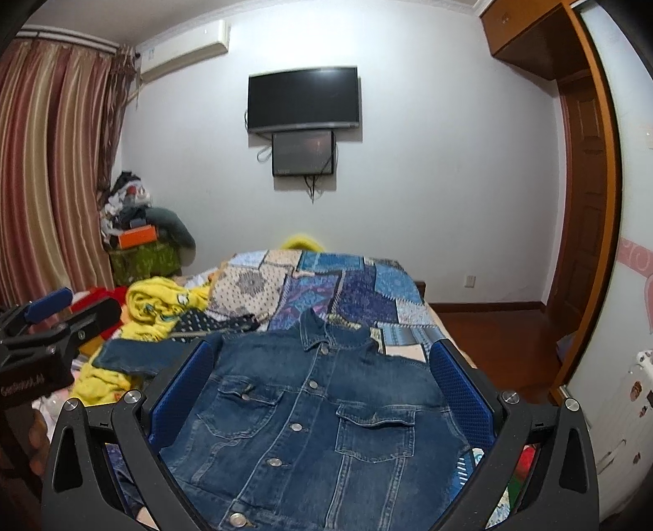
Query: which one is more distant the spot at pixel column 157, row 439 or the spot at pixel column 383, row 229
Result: the spot at pixel column 383, row 229
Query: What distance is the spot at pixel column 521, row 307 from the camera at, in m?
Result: 1.737 meters
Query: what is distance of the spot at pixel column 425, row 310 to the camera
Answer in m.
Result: 0.819 meters
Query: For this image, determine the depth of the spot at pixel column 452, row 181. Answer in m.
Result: 1.515 meters
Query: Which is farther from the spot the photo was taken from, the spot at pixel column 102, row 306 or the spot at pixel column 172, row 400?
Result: the spot at pixel column 102, row 306
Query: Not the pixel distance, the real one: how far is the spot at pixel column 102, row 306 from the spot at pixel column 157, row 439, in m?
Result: 0.105 meters
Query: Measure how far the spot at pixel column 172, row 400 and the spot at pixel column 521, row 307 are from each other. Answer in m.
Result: 2.436 meters
